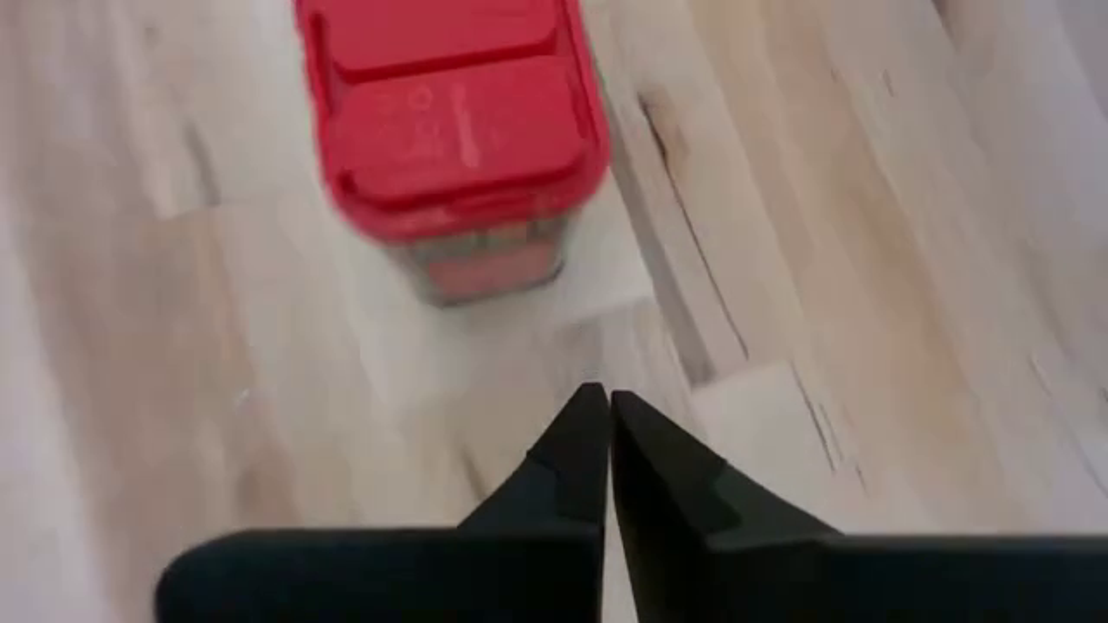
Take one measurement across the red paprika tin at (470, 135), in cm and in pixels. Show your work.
Real size ≈ 4.6 cm
Edges: (322, 160), (603, 114)
Size in the image = √((603 − 322)² + (160 − 114)²) = 285 px
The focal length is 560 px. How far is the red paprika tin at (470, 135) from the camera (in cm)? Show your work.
Depth = focal length × real size ÷ size in the image = 560 × 4.6 ÷ 285 = 9.0 cm
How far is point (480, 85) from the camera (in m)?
0.091
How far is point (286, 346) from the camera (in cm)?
16.2
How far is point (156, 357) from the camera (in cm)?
15.9
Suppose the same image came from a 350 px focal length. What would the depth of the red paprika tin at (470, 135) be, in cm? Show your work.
Depth = focal length × real size ÷ size in the image = 350 × 4.6 ÷ 285 = 5.6 cm
